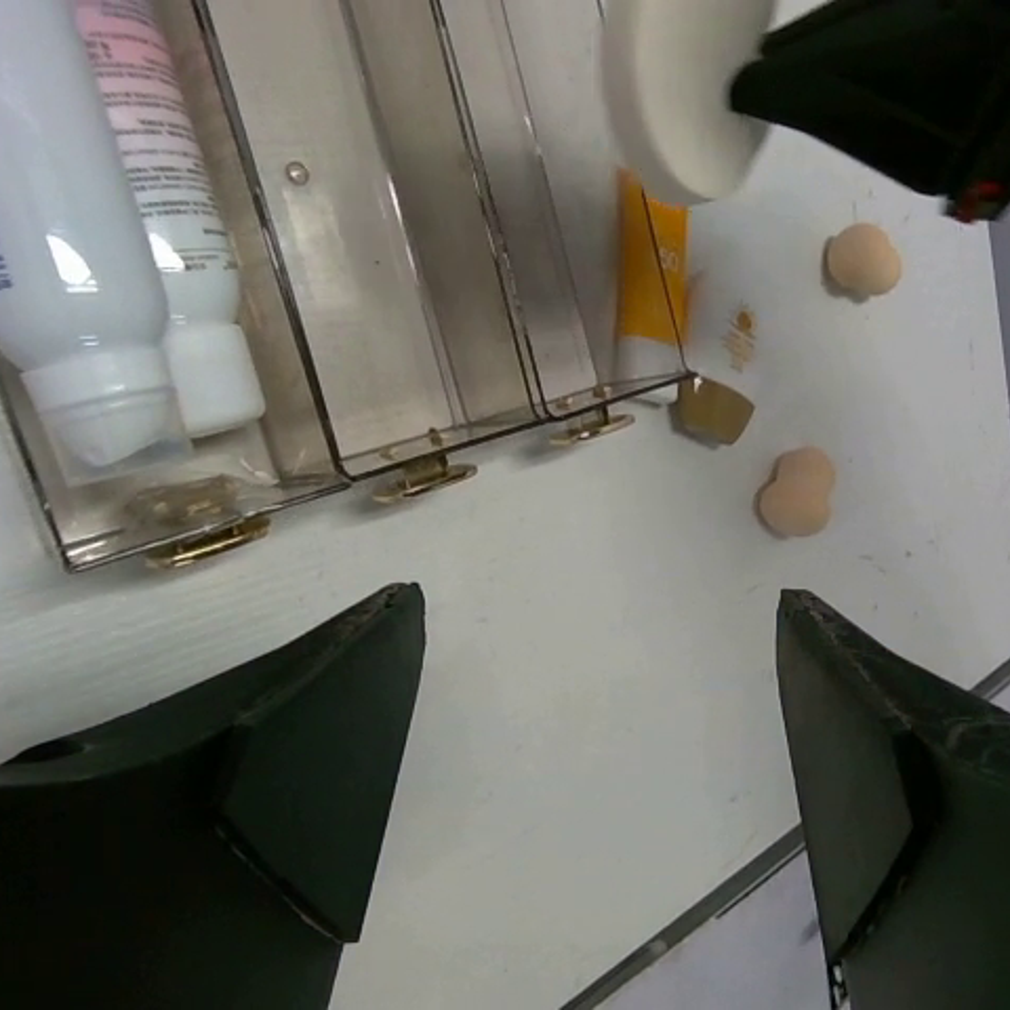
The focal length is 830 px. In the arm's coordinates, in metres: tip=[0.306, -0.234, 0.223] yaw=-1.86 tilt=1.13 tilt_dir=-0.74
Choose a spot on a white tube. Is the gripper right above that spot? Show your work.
White tube: pixel (125, 41)
Spot straight below the gripper: (240, 584)
Offset right in the picture ~ -0.054 m
Offset up in the picture ~ 0.157 m
Picture right, in the arm's axes = (cos(yaw), sin(yaw)) = (cos(-1.86), sin(-1.86)) = (-0.285, -0.958)
Picture up, in the arm's axes = (-sin(yaw), cos(yaw)) = (0.958, -0.285)
Move = offset right * picture right + offset up * picture up = -0.054 * (-0.285, -0.958) + 0.157 * (0.958, -0.285) = (0.166, 0.007) m
Goal = tip + move = (0.306, -0.234) + (0.166, 0.007) = (0.472, -0.227) m
Length of the move = sqrt(0.166**2 + 0.007**2) = 0.166 m
Lined up (within 0.02 m)? 0.166 >= 0.02, so no
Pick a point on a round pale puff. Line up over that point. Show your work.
Round pale puff: pixel (863, 264)
Spot straight below the gripper: (240, 584)
Offset right in the picture ~ 0.339 m
Offset up in the picture ~ 0.193 m
Picture right, in the arm's axes = (cos(yaw), sin(yaw)) = (cos(-1.86), sin(-1.86)) = (-0.285, -0.958)
Picture up, in the arm's axes = (-sin(yaw), cos(yaw)) = (0.958, -0.285)
Move = offset right * picture right + offset up * picture up = 0.339 * (-0.285, -0.958) + 0.193 * (0.958, -0.285) = (0.088, -0.380) m
Goal = tip + move = (0.306, -0.234) + (0.088, -0.380) = (0.394, -0.614) m
Length of the move = sqrt(0.088**2 + (-0.380)**2) = 0.390 m
Already lined up (within 0.02 m)? 0.390 >= 0.02, so no
